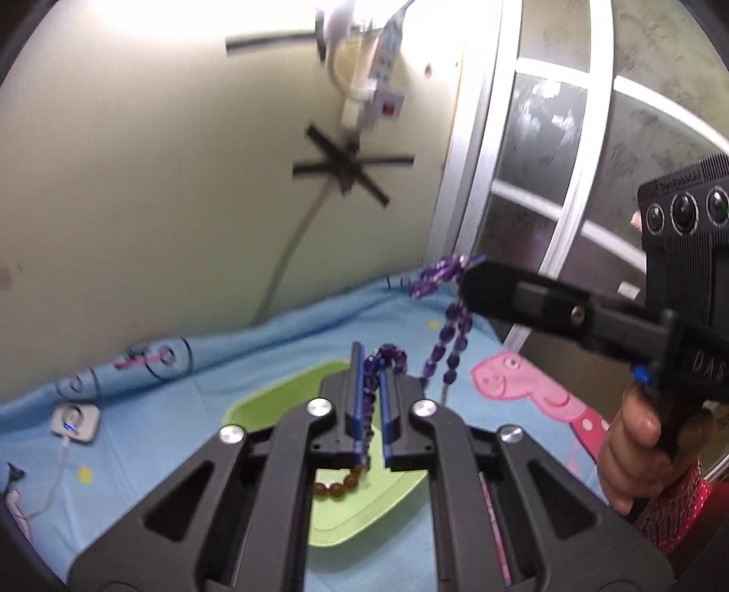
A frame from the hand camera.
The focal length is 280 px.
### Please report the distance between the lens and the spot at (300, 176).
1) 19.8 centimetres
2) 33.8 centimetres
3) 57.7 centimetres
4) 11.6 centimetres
2) 33.8 centimetres

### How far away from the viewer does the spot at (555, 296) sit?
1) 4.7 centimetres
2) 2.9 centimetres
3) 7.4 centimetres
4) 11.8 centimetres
3) 7.4 centimetres

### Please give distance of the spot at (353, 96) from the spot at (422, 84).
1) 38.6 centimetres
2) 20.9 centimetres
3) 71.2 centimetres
2) 20.9 centimetres

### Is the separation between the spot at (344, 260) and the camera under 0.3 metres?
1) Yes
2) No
2) No

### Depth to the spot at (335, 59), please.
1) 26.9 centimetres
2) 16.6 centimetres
1) 26.9 centimetres

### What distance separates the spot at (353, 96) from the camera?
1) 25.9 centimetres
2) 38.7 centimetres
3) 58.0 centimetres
1) 25.9 centimetres

